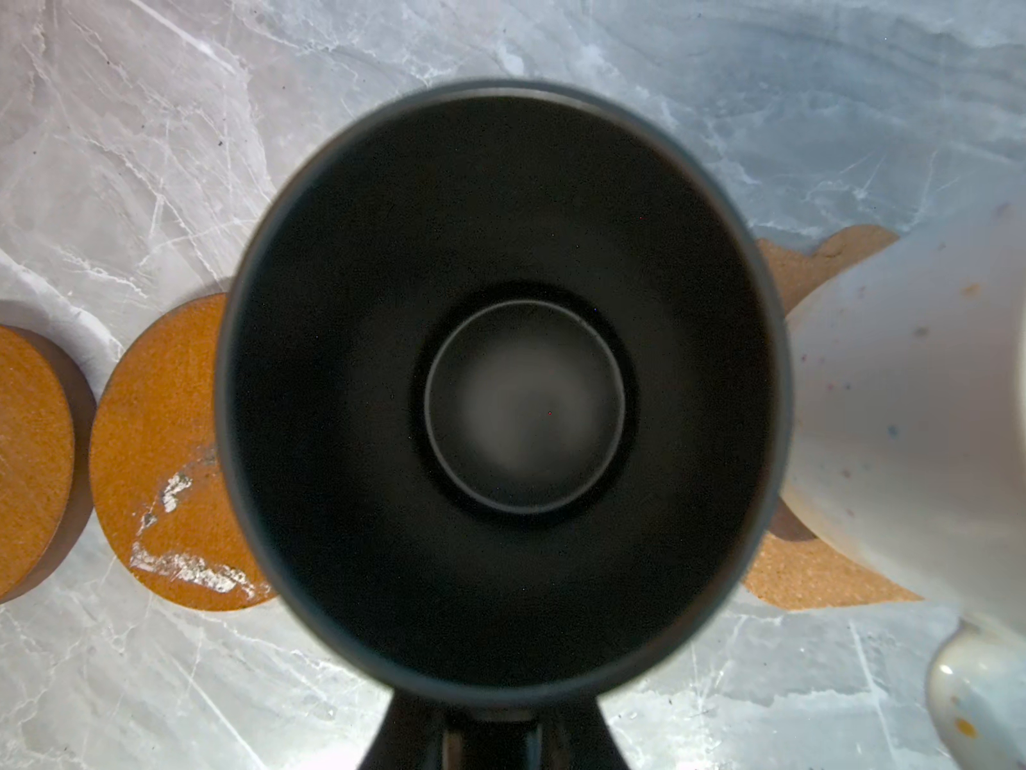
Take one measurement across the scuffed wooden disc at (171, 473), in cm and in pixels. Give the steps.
Actual span: about 10.0 cm
Edge pixels: (148, 329), (193, 607)
Apparent span = sqrt((193 - 148)^2 + (607 - 329)^2) = 282 px
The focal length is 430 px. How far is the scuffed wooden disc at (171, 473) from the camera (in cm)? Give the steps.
Depth = focal length * actual span / apparent span = 430 * 10.0 / 282 = 15.2 cm
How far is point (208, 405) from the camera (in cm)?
16.3
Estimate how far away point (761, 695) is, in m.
0.149
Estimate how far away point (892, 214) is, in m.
0.161
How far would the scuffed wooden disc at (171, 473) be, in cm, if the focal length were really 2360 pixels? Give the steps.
Depth = focal length * actual span / apparent span = 2360 * 10.0 / 282 = 83.7 cm
